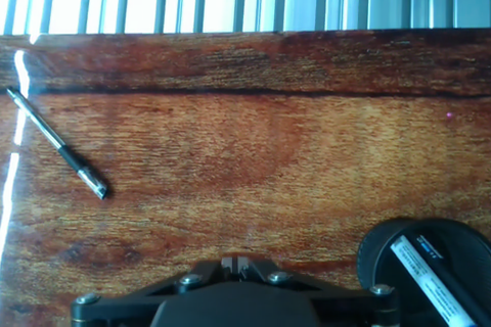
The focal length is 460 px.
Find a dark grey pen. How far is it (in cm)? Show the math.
Position in the image: (78, 164)
Edge pixels: (7, 88), (105, 194)
Size in pixels = sqrt((105 - 7)^2 + (194 - 88)^2) = 144 px
Physical size: about 14.6 cm
Depth = focal length * physical size / size in pixels = 460 * 14.6 / 144 = 46.6 cm
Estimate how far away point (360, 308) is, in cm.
12.0
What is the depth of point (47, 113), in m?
0.458
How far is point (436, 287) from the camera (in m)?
0.329
